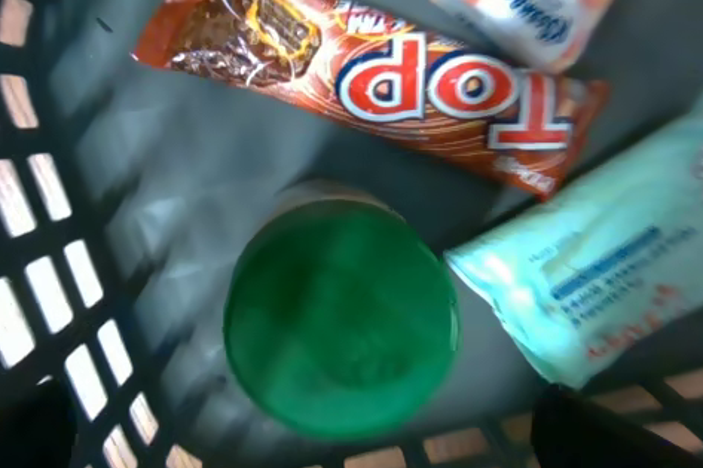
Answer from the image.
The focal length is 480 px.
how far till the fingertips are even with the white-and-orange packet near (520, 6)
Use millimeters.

119 millimeters

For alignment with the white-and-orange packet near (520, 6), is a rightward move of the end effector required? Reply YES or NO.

YES

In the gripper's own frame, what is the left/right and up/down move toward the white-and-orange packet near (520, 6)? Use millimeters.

Right: 79 millimeters, up: 71 millimeters

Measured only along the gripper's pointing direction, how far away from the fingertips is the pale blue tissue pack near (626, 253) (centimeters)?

9.8 centimeters

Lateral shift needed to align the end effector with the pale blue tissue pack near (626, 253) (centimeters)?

Right: 13.0 centimeters

